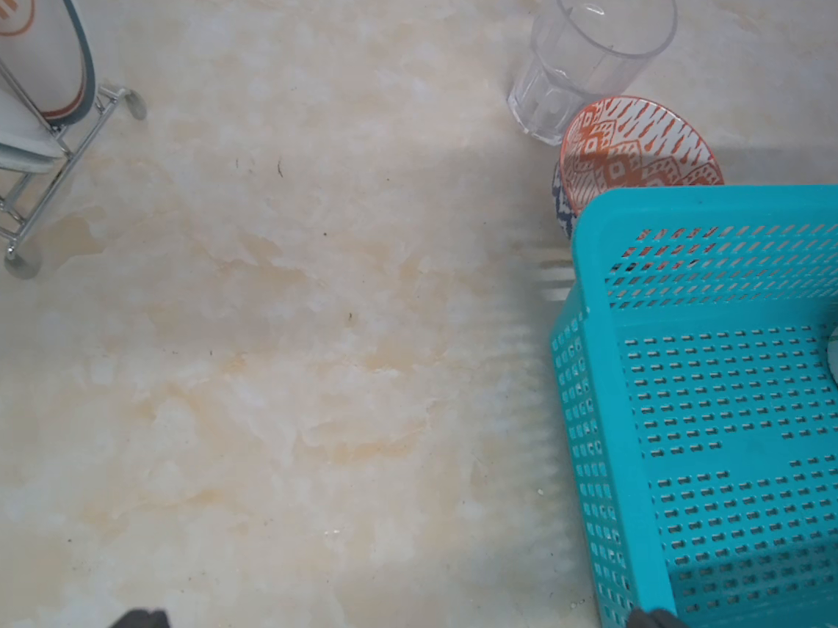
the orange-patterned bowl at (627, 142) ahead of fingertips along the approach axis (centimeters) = 29.2
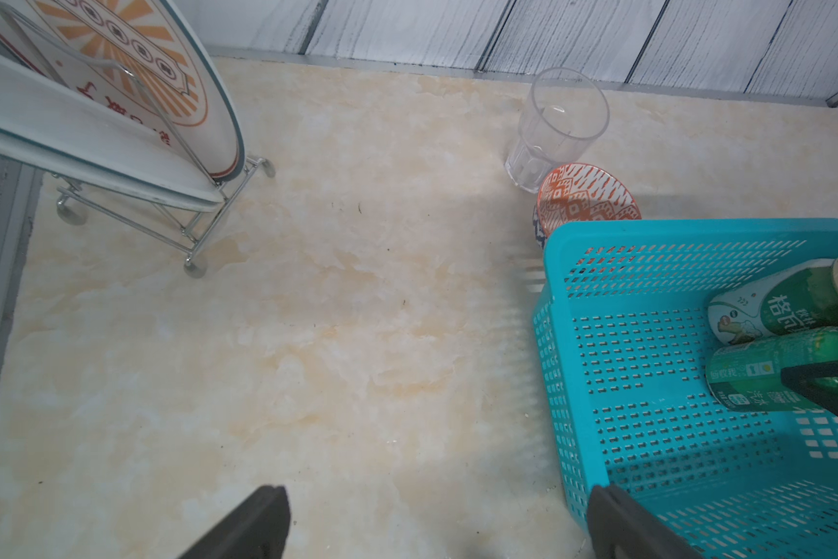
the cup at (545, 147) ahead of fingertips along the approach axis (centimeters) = 29.1
